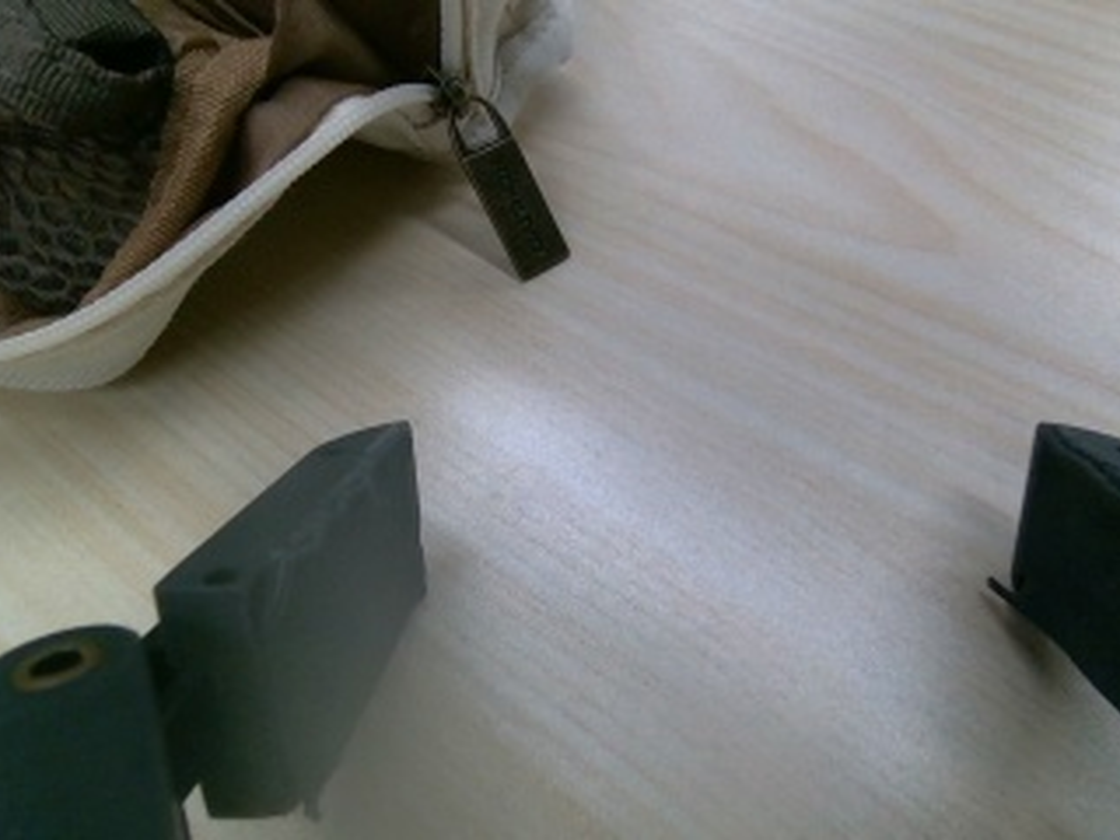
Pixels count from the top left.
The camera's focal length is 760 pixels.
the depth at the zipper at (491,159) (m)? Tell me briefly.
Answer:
Measured from the camera, the zipper at (491,159) is 0.122 metres away.
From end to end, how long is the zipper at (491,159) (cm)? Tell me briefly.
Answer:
At its longest, the zipper at (491,159) measures roughly 3.4 centimetres.
